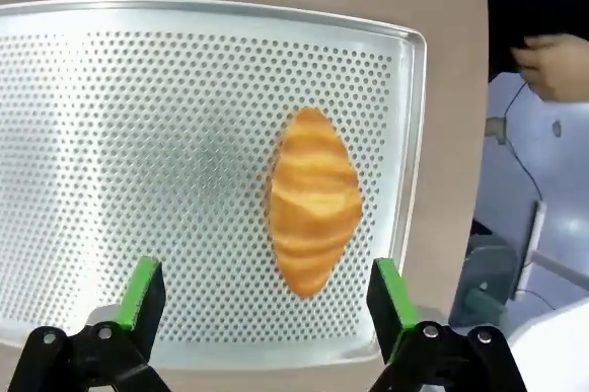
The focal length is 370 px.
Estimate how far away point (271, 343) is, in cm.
30.8
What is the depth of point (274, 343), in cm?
30.9
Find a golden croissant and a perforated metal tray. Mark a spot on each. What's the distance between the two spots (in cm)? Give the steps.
Golden croissant: pixel (315, 206), depth ≈ 24.4 cm
Perforated metal tray: pixel (119, 125), depth ≈ 26.7 cm
Offset in the image plane ≈ 15.8 cm
Depth offset = 26.7 - 24.4 = 2.3 cm
Total distance = √(offset in the image plane² + depth offset²) = √(15.8² + 2.3²) = 16.0 cm
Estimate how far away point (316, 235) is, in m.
0.249
